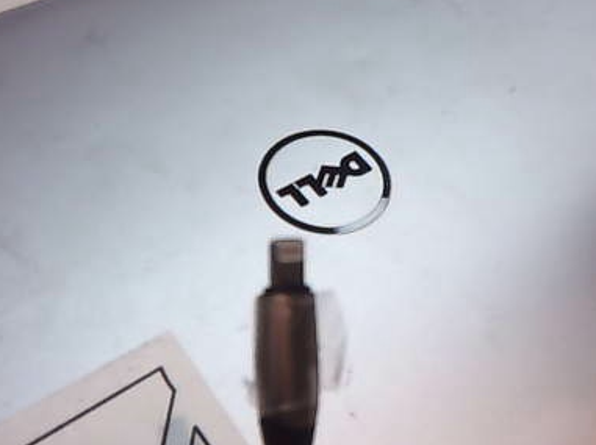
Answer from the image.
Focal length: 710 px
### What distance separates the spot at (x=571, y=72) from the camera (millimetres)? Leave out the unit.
253

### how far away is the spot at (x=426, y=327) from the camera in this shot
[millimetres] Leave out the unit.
189

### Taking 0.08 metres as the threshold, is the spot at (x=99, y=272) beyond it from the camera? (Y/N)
Y

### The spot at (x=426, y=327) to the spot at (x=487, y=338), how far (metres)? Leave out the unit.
0.017

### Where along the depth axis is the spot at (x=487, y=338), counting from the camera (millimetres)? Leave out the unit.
188

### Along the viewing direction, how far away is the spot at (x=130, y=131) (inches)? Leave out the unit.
8.7

